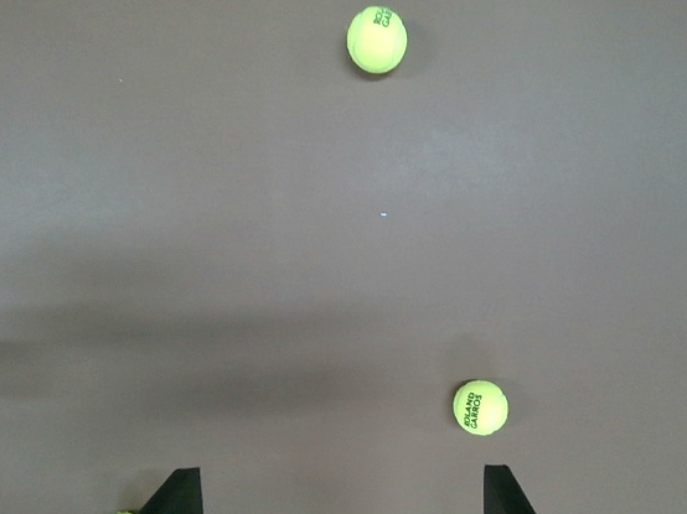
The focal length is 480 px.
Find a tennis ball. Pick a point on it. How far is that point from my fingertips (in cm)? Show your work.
Where the fingertips would meet: at (343, 473), depth ≈ 16.4 cm
Tennis ball: at (376, 34), depth ≈ 52.5 cm
Ahead = object depth − fingertip depth = 52.5 − 16.4 = 36.1 cm
Right of the fingertips ≈ 1.2 cm
Down from the fingertips ≈ -35.2 cm
Total distance = √(ahead² + right² + down²) = √(36.1² + 1.2² + (-35.2)²) = 50.4 cm
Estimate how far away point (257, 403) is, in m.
0.65
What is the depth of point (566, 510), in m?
0.67
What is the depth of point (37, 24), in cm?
58.1
